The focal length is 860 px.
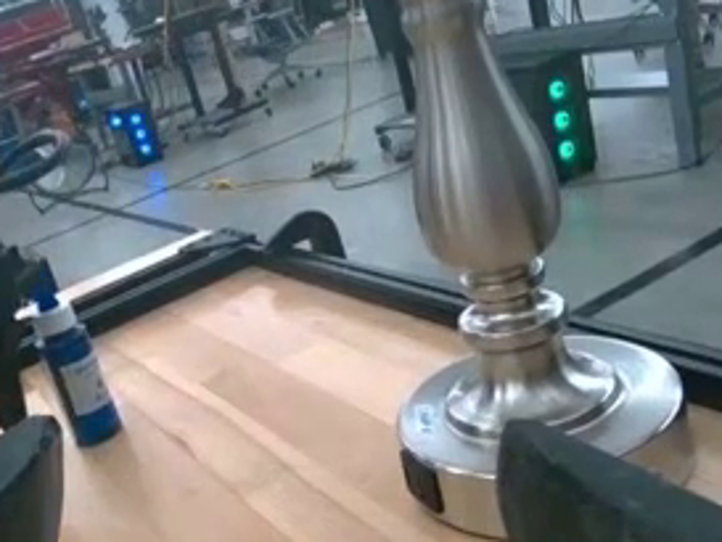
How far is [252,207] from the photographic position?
344.2cm

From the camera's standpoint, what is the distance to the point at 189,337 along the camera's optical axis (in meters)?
0.704

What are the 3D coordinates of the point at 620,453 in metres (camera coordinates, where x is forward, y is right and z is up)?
(0.381, 0.107, -0.078)

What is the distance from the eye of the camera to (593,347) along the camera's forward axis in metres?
0.451

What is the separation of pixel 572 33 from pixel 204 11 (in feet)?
6.633

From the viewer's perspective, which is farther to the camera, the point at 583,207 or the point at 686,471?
the point at 583,207

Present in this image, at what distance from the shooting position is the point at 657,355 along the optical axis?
47.0 centimetres

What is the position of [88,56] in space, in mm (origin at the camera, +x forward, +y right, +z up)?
(4232, -1375, 1083)

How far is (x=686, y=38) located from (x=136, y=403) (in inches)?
119.11

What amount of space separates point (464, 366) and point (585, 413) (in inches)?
3.21

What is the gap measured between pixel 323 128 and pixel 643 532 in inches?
167.61

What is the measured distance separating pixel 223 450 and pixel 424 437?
14.7 centimetres

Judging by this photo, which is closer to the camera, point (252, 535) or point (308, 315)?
point (252, 535)

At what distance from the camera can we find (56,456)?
3.78 inches

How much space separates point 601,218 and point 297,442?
2567 millimetres

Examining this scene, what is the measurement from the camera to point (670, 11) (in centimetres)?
320.7

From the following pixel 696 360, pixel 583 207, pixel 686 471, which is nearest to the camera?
pixel 686 471

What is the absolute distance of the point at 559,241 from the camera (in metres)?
2.823

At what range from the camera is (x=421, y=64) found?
1.220 feet

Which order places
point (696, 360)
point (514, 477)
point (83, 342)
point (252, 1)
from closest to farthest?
point (514, 477) < point (696, 360) < point (83, 342) < point (252, 1)

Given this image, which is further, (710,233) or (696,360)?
(710,233)

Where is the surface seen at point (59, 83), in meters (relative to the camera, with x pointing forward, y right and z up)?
(4.177, -1.511, 0.946)

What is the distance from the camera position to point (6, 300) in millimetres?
427
